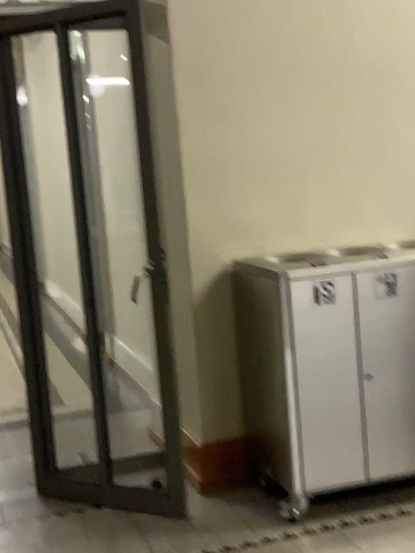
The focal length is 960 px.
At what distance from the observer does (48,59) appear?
174 inches

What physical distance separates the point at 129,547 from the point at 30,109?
78.3 inches

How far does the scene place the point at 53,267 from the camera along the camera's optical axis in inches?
171

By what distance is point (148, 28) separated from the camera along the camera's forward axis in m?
4.10

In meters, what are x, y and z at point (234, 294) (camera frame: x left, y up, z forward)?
(-0.12, -0.08, 4.19)

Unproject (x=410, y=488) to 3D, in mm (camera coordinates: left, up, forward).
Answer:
(-841, -881, 3975)

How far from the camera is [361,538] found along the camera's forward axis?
3.60m

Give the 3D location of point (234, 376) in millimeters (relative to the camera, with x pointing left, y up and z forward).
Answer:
(-118, -441, 4276)

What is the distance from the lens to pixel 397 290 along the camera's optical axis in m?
3.77

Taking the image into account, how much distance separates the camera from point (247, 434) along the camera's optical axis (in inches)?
170

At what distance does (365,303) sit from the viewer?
3.74 m

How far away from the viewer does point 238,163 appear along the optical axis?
4.18 m

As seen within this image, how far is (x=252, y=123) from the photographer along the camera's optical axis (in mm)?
4181
